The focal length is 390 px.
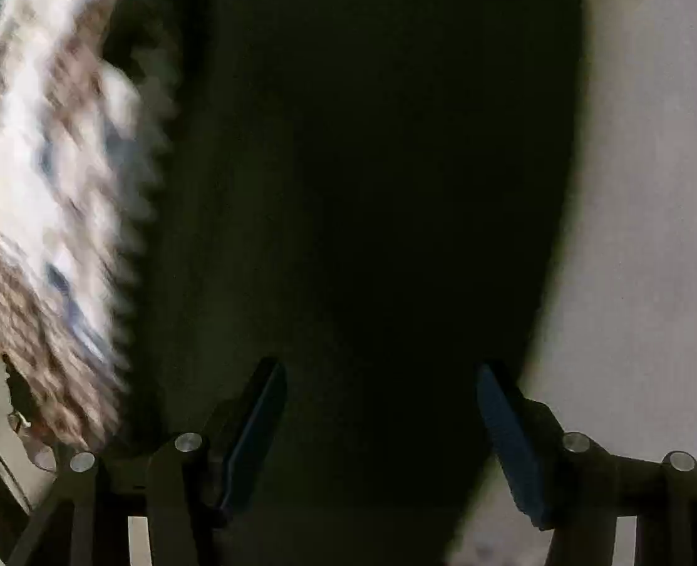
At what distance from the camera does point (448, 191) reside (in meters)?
0.15

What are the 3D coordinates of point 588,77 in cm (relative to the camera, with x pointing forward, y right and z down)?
(11.5, 9.4, -8.1)

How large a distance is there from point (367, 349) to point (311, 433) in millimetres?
64

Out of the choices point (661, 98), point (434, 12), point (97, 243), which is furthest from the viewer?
point (97, 243)

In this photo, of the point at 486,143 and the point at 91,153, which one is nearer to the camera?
the point at 486,143

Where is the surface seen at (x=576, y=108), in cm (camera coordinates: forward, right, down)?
(12.0, 8.8, -6.8)

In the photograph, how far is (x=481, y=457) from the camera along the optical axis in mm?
164

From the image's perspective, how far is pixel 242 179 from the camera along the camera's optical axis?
18.5 centimetres

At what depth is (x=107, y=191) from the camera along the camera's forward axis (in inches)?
9.22

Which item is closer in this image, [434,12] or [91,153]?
[434,12]

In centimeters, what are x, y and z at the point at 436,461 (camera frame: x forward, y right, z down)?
(17.3, 4.2, 8.8)

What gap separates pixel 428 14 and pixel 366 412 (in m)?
0.19

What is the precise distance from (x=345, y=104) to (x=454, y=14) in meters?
0.06

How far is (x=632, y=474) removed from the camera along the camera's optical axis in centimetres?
6.0

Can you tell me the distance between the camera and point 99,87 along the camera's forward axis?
0.23 meters

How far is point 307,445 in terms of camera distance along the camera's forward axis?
0.20 meters

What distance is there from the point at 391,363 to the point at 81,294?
10.50 inches

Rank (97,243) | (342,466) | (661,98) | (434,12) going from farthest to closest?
1. (97,243)
2. (342,466)
3. (434,12)
4. (661,98)

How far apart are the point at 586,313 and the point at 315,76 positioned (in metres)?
0.16

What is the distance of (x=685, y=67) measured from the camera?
0.303ft

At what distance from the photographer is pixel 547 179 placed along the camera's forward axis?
5.15 inches

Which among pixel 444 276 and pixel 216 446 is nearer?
pixel 216 446

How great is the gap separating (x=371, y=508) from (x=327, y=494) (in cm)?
2.8
